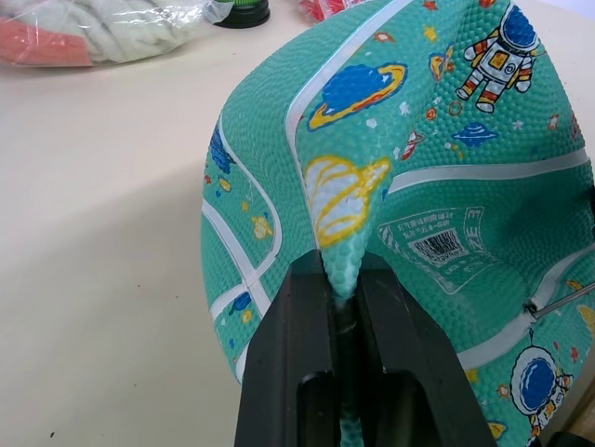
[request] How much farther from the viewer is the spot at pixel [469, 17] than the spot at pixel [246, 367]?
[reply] 5.9 centimeters
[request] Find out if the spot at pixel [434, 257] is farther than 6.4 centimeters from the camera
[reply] yes
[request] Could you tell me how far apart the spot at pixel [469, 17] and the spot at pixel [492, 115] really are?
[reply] 3.5 centimeters
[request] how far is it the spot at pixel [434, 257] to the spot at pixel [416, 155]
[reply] 4.0 centimeters
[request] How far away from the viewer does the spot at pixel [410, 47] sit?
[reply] 9.4 centimeters
